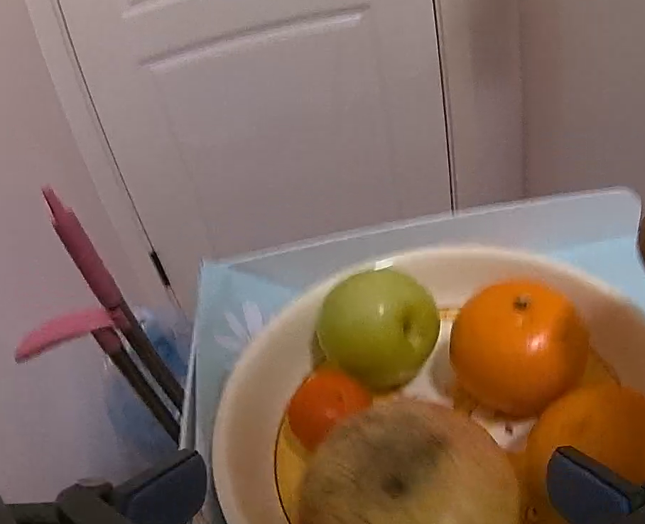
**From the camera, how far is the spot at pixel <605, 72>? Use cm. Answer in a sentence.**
The z-distance from the camera to the spot at pixel <605, 72> is 75.6 centimeters.

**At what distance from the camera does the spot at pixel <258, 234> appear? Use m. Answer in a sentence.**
From the lens, the spot at pixel <258, 234> is about 1.314 meters away.

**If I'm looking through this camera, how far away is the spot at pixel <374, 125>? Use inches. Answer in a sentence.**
The range from the camera to the spot at pixel <374, 125> is 46.1 inches.

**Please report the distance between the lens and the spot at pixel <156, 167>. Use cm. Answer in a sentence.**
The distance from the camera to the spot at pixel <156, 167> is 118.0 centimeters.

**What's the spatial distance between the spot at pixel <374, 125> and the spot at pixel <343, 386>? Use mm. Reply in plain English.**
Straight-line distance, the spot at pixel <374, 125> to the spot at pixel <343, 386>: 1025 millimeters.

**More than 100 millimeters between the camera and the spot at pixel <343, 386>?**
yes

